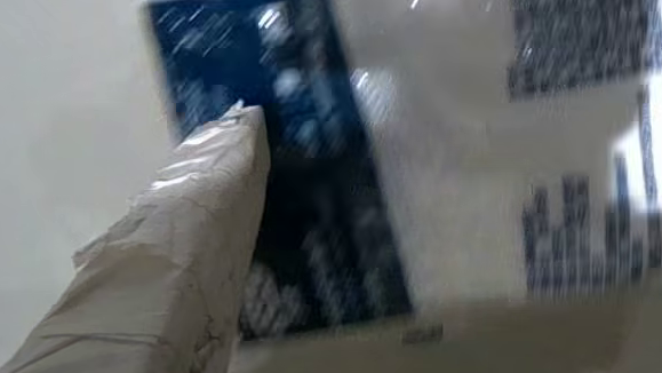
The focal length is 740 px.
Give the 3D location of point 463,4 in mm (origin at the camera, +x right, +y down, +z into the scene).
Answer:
(25, -34, 136)

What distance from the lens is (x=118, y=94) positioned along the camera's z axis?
17.2 cm

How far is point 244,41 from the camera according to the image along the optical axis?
14.6cm

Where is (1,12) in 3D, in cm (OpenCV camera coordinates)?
(-7.0, -3.8, 17.5)

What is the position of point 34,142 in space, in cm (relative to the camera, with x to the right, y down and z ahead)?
(-6.6, -1.0, 18.1)

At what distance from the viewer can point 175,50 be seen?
0.488ft

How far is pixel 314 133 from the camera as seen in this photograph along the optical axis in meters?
0.145

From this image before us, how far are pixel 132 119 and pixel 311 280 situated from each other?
0.055 metres

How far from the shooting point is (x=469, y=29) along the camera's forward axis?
0.446ft

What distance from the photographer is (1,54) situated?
177 mm

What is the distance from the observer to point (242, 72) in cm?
14.7

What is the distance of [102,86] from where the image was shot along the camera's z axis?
17.2cm

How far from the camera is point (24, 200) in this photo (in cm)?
18.8
